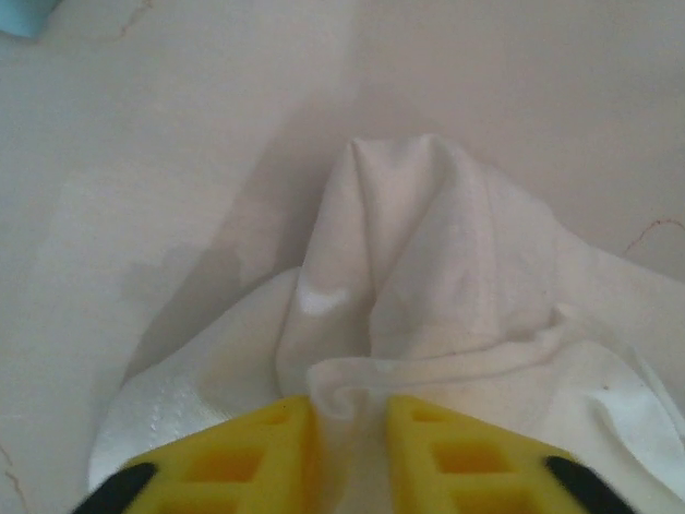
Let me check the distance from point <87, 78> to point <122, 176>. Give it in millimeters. 29mm
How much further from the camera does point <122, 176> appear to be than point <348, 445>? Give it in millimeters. 32mm
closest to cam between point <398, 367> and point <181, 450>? Point <181, 450>
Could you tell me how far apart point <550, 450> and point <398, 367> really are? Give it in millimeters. 37mm
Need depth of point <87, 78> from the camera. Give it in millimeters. 118mm
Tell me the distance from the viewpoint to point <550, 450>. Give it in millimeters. 67mm
